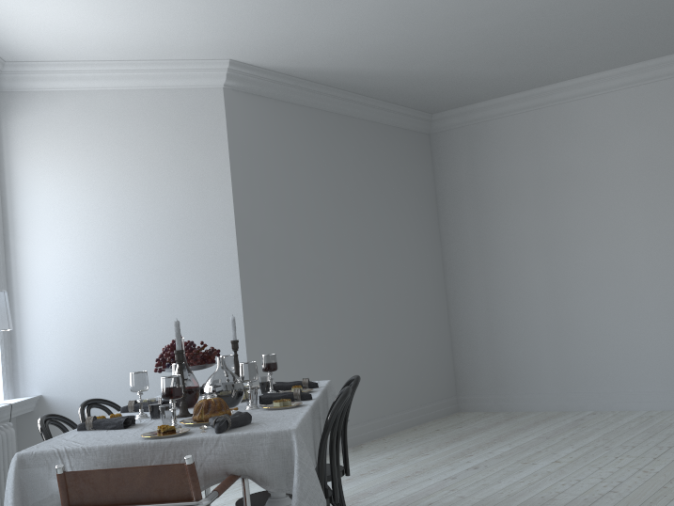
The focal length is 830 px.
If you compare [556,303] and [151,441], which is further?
[556,303]

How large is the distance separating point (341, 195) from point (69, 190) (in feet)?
8.69

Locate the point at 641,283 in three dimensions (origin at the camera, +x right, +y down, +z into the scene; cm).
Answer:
(298, 30, 818)

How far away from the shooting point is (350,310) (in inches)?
311

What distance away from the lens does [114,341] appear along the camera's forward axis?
641 centimetres

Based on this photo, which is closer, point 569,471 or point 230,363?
point 230,363

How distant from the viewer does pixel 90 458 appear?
3.01m

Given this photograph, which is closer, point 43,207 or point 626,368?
point 43,207

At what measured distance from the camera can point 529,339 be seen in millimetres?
8862

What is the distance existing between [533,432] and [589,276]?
6.11 feet

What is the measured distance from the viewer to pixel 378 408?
8085 mm

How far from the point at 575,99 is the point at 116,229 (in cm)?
485

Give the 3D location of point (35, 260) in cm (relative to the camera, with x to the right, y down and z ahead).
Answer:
(-229, 6, 630)

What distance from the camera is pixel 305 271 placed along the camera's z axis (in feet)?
24.4

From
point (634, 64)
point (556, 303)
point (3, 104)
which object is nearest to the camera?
point (3, 104)

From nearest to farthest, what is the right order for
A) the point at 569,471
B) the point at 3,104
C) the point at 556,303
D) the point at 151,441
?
the point at 151,441 < the point at 569,471 < the point at 3,104 < the point at 556,303

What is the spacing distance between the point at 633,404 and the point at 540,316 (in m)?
1.26

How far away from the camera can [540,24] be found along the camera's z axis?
261 inches

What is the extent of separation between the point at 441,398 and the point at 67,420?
5.76m

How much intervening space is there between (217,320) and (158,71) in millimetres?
2033

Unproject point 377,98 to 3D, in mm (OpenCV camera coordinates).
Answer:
(408, -1564, 8441)

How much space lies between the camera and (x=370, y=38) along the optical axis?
6.54 meters

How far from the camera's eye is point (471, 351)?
30.4 ft
